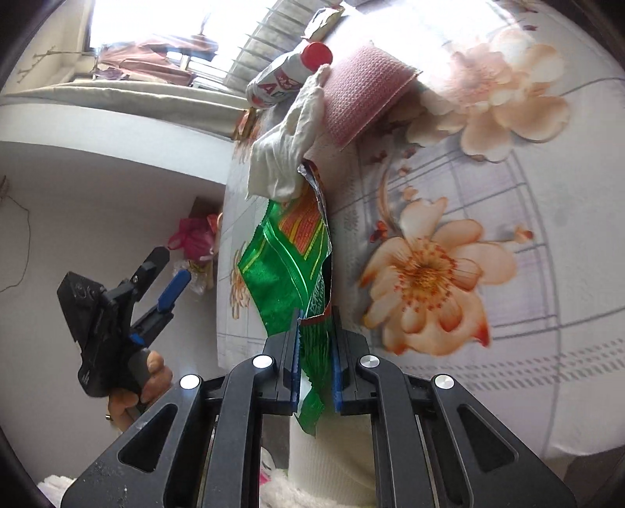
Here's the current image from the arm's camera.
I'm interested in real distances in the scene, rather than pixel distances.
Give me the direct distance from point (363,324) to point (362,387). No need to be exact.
Roughly 46 millimetres in a straight line.
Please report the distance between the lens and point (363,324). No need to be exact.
114 millimetres from the camera.
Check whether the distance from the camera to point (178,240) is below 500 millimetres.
no
